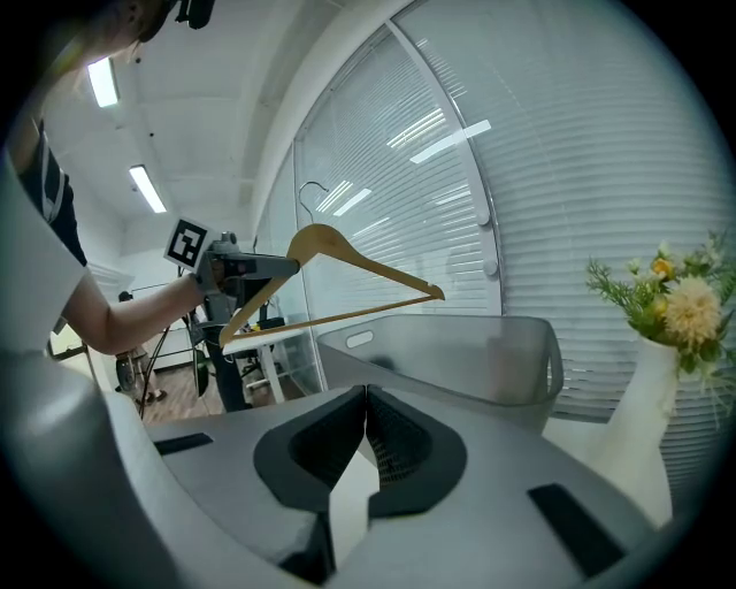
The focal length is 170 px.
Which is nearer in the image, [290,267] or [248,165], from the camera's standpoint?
[290,267]

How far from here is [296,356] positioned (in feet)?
5.533

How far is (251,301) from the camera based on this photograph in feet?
0.816

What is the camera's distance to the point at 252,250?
3637mm

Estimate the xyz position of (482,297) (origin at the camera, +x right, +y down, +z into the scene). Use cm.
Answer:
(27.0, 0.4, 36.4)

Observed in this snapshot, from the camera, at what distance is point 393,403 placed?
0.084m

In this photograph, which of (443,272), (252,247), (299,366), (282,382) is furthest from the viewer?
(252,247)

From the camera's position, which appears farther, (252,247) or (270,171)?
(252,247)

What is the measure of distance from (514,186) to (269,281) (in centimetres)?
51.9

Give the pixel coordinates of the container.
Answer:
(483,357)

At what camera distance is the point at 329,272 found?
889 millimetres

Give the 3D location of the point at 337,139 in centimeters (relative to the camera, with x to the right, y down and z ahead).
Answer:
(-15.2, -78.7, 69.2)

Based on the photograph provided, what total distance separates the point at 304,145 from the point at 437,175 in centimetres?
118.6

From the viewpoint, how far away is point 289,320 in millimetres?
1687

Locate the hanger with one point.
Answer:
(322, 241)

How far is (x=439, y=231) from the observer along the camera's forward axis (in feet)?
1.392

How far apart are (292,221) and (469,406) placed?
146.9cm

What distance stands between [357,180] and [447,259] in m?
0.503

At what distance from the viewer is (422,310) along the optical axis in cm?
50.0
